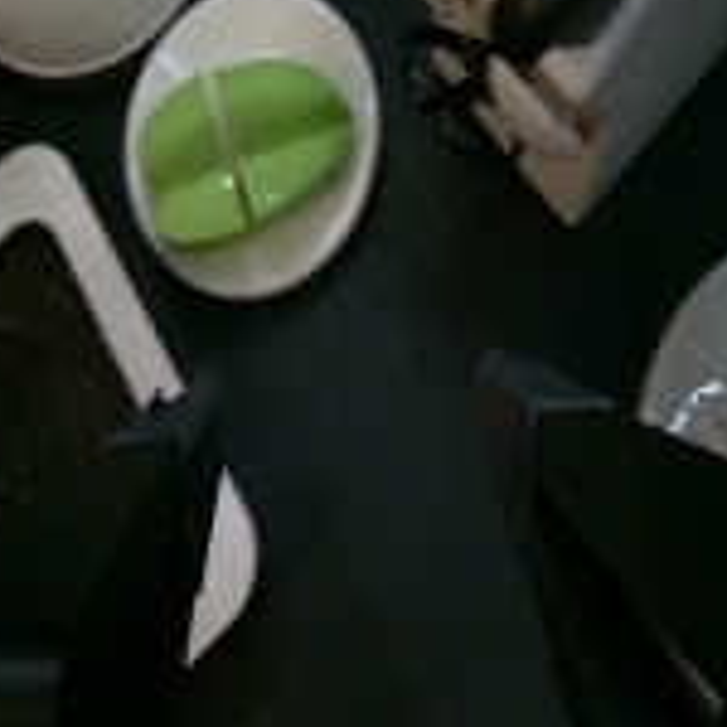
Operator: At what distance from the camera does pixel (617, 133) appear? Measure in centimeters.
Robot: Depth: 24.4 cm.
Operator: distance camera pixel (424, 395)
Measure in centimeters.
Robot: 26.6 cm or so.
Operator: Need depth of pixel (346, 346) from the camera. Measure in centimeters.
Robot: Roughly 27.2 cm.
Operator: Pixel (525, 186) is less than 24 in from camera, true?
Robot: yes
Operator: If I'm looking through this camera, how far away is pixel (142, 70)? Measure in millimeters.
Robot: The depth is 299 mm.
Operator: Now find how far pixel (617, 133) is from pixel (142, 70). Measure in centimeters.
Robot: approx 18.2 cm
